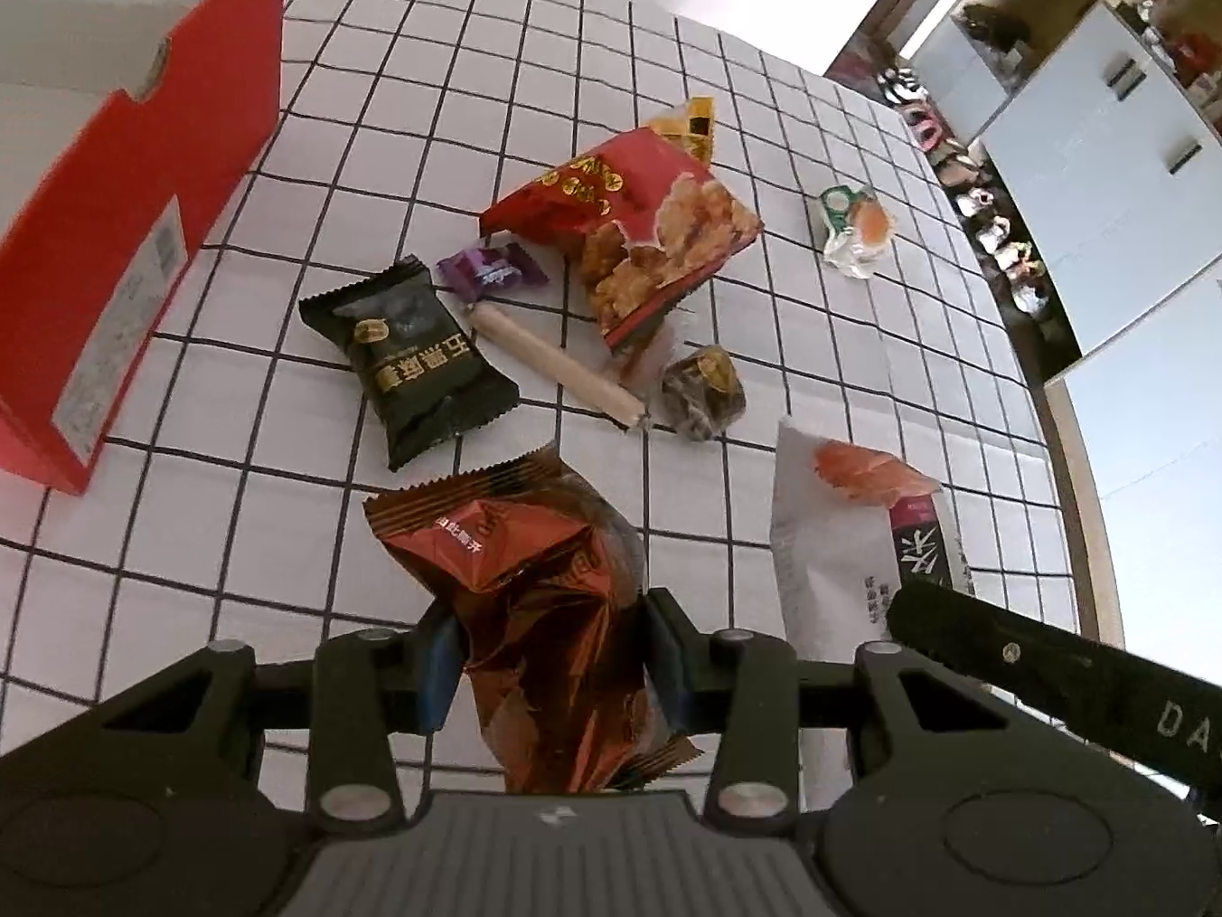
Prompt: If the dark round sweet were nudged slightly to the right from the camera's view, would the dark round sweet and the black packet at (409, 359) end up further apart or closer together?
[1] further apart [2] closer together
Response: 1

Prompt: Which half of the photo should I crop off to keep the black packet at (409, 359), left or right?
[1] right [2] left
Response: 1

